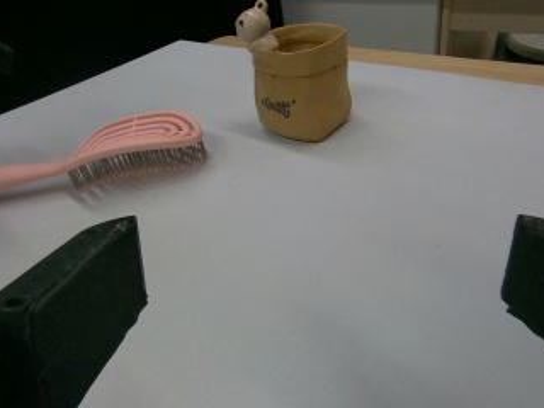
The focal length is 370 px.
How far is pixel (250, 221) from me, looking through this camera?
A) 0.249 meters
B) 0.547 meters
A

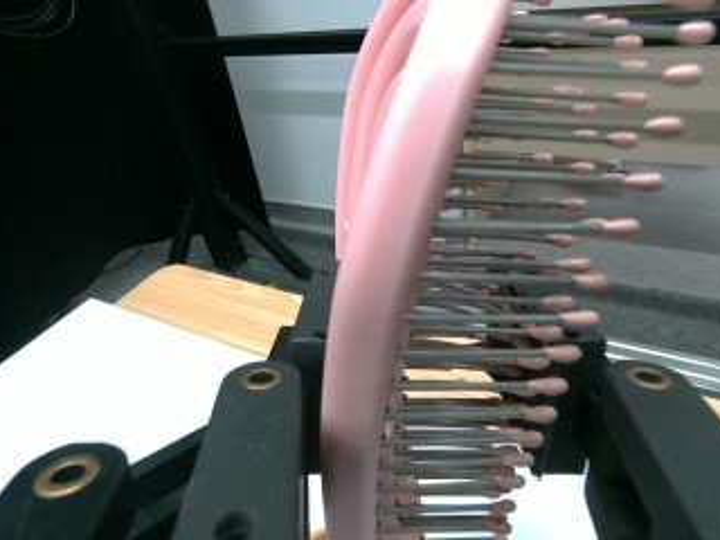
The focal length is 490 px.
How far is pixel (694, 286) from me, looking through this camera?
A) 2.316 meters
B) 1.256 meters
B

